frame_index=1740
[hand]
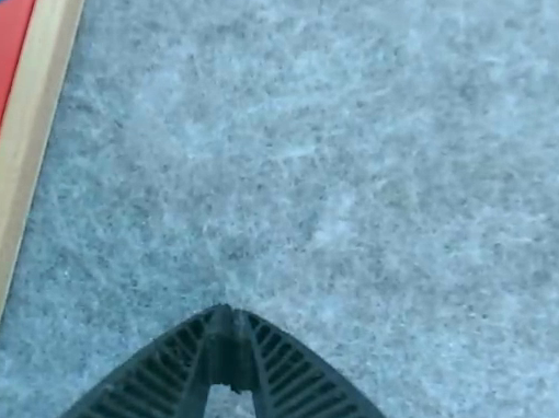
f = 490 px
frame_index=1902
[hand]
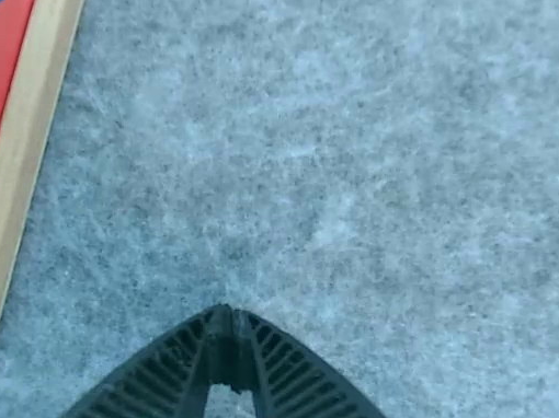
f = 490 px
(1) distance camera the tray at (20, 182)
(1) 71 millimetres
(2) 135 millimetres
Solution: (2) 135 millimetres
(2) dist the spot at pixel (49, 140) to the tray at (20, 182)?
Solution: 16 millimetres
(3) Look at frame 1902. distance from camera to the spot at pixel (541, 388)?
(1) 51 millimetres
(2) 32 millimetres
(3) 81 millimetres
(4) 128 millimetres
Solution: (4) 128 millimetres
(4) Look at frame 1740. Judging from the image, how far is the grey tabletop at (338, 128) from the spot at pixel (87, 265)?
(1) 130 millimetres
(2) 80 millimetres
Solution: (2) 80 millimetres
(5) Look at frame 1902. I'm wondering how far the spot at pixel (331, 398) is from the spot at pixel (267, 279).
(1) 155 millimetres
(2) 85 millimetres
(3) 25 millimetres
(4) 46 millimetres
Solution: (4) 46 millimetres
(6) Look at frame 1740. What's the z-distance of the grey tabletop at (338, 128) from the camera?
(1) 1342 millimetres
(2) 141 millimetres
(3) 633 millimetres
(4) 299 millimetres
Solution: (2) 141 millimetres
